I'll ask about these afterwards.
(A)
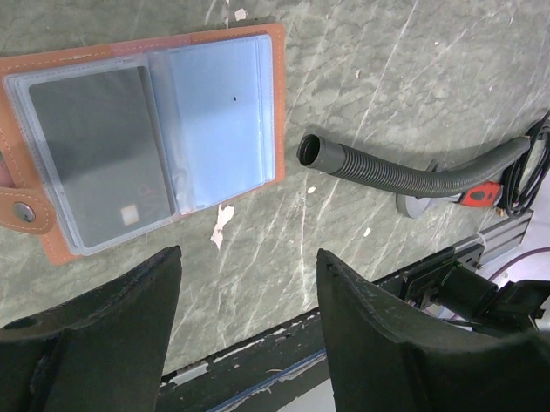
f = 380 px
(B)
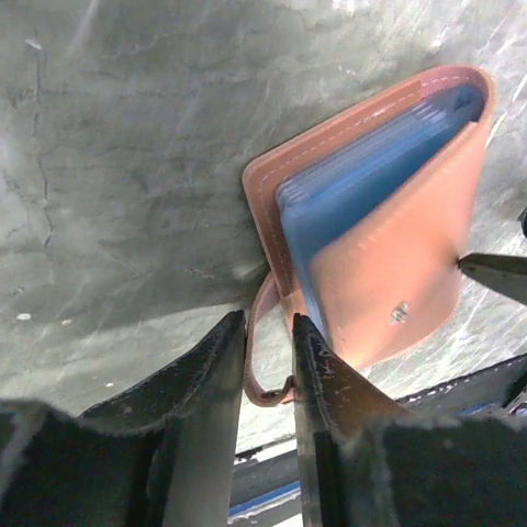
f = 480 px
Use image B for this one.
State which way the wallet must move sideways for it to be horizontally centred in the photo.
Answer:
left
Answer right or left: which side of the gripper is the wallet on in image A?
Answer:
left
